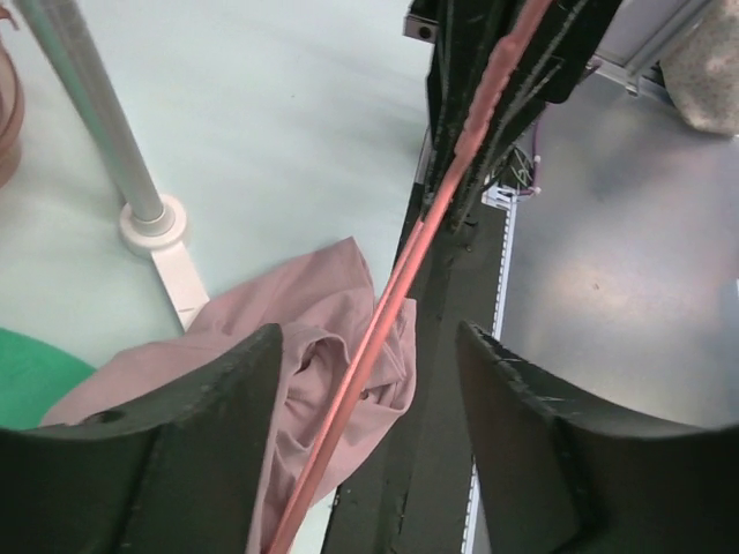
Is the surface at (151, 326) further back in the scene than the surface at (199, 172)? no
Straight-line distance, the surface at (524, 23) to the surface at (502, 177), in cm? Reply in plain English. Best guess: 44.1 centimeters.
How far does the surface at (208, 50) lie from the point of view of this shot, in cm? Reply in plain English. Somewhere near 51.2 centimeters.
Report the point-to-point distance between the surface at (208, 50) and the surface at (678, 291). Use cm. Reply in plain English. My estimate is 63.9 centimeters.
Compare the surface at (678, 291) with the surface at (491, 151): which one is closer to the camera? Reply in plain English. Looks like the surface at (491, 151).
